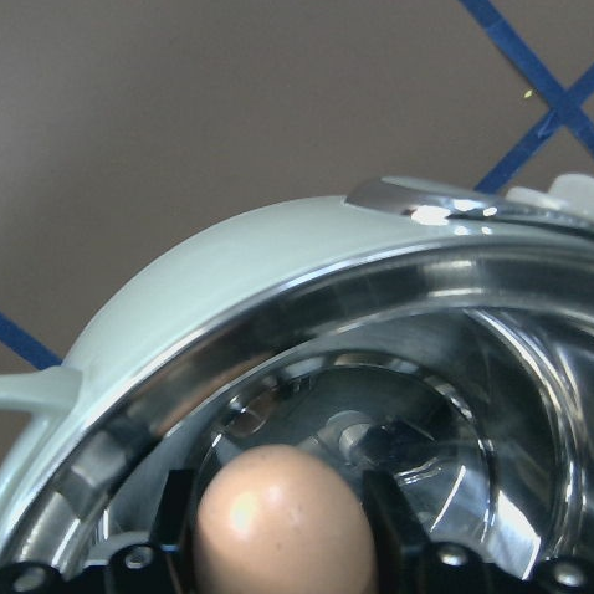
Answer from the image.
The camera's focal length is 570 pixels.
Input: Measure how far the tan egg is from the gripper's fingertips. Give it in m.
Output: Around 0.032 meters, I'd say.
